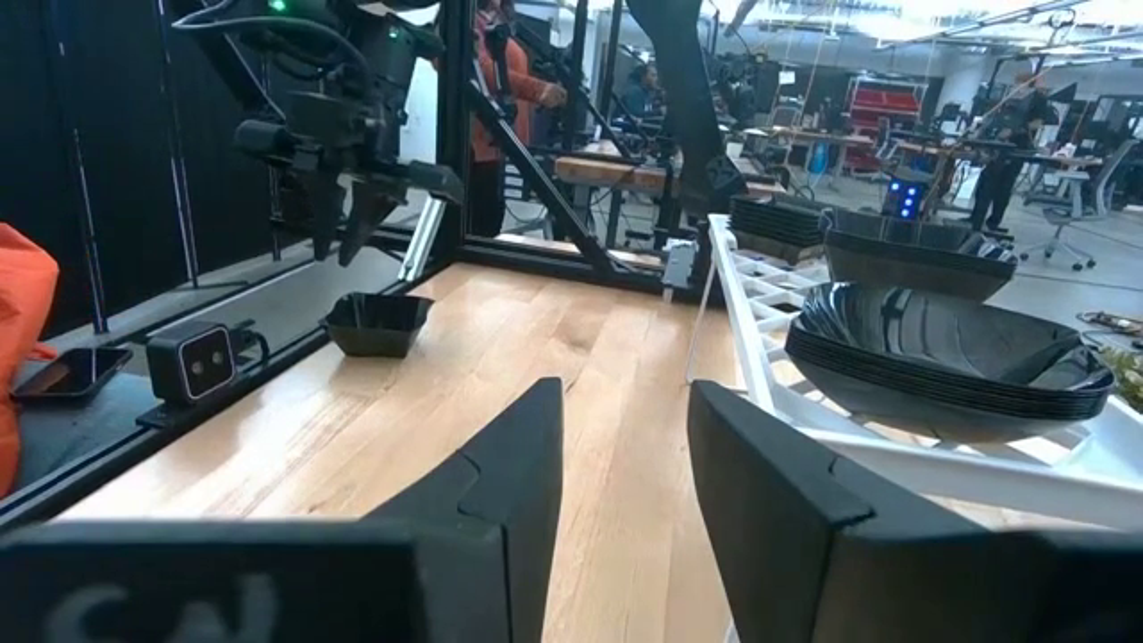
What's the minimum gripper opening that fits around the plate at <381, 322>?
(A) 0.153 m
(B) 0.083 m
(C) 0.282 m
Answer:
B
